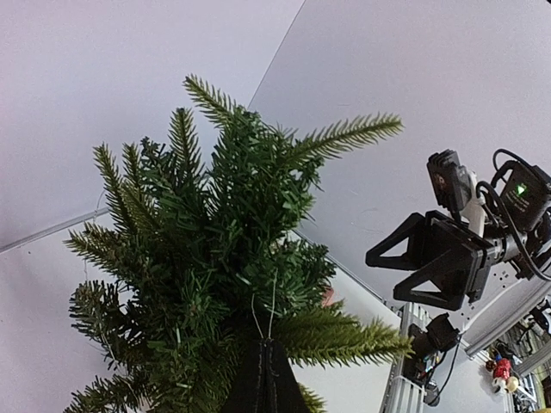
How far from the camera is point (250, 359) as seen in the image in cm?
7.8

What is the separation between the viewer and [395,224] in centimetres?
75.5

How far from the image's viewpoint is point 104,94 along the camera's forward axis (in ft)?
1.36

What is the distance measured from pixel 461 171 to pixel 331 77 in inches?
22.77

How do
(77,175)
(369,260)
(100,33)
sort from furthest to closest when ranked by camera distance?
(77,175) > (100,33) > (369,260)

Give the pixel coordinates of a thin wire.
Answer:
(274, 301)

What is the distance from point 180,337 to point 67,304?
14.54 inches

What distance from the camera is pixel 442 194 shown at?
0.827ft

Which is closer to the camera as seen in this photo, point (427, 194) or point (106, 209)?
point (106, 209)

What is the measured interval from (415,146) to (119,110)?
2.221 feet

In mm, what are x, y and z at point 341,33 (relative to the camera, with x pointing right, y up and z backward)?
(192, 436, -661)

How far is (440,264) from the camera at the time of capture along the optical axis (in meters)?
0.22

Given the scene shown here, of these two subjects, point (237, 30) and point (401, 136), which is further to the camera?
point (401, 136)

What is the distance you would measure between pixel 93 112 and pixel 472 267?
0.56 meters

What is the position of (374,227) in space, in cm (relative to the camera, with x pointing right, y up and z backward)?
(29.9, -7.3, -78.4)

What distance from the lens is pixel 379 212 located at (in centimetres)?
76.6

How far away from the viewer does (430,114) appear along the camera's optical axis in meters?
0.63

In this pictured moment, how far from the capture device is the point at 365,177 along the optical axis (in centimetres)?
75.8
